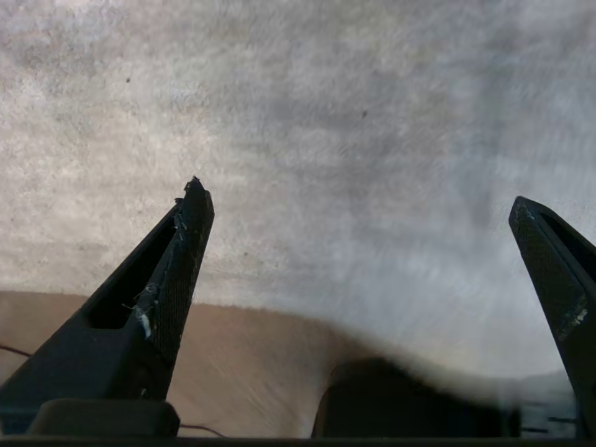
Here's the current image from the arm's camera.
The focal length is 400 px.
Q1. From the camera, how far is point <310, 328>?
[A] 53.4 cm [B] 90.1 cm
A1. [A]

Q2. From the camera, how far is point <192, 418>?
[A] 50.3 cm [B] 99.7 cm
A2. [B]

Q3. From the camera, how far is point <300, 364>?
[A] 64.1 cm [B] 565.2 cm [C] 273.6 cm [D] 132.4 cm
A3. [A]

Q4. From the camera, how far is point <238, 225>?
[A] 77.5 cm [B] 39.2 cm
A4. [B]

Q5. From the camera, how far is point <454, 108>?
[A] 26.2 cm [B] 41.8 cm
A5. [A]

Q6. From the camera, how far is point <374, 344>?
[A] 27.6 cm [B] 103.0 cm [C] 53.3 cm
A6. [C]

